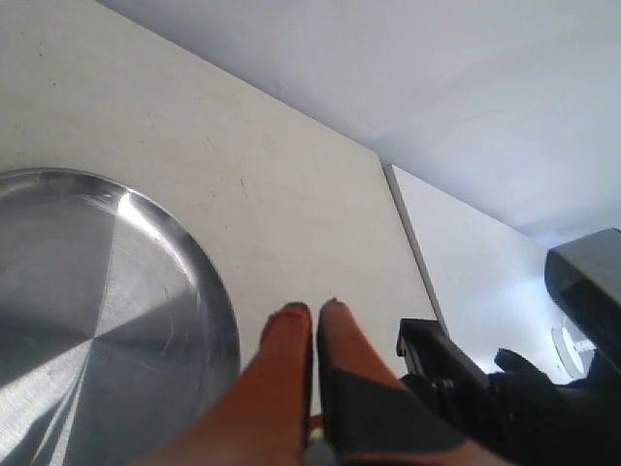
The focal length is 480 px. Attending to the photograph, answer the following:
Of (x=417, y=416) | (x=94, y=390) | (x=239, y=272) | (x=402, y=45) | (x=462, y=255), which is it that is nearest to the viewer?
(x=417, y=416)

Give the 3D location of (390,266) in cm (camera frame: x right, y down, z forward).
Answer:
(11.3, 7.7, 66.4)

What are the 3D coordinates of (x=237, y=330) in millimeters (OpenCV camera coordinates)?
(-57, 95, 382)

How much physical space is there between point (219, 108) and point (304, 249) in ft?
0.587

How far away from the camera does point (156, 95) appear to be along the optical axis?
17.76 inches

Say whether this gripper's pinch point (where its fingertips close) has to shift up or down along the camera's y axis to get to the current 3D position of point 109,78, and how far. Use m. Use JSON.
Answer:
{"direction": "up", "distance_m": 0.147}

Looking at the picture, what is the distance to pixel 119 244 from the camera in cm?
35.2

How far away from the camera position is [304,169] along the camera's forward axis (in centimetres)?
59.7

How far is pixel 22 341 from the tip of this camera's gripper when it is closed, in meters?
0.233

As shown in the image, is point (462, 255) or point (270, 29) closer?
point (270, 29)

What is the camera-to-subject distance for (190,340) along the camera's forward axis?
1.203 feet

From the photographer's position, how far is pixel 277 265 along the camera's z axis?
0.477 metres

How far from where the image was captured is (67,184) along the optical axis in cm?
34.1

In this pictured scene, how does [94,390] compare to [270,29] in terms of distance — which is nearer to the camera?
[94,390]

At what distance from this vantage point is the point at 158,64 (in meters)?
0.473

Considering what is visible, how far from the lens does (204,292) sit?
389 millimetres

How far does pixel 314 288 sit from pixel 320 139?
0.242 metres

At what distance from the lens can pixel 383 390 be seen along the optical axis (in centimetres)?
7.8

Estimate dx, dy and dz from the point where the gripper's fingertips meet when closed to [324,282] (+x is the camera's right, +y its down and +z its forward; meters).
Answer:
(0.016, 0.047, 0.407)

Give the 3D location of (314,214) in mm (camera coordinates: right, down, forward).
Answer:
(7, 3, 571)

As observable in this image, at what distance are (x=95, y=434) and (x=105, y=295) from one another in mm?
86

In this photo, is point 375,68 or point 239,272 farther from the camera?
point 375,68

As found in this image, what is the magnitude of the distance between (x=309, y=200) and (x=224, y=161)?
0.427ft

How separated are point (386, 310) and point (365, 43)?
330mm

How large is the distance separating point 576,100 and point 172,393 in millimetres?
734

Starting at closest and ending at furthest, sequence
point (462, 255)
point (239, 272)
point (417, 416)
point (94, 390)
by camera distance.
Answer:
point (417, 416), point (94, 390), point (239, 272), point (462, 255)

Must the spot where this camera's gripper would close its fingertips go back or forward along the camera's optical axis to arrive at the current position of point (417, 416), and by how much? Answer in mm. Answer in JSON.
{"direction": "back", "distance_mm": 49}
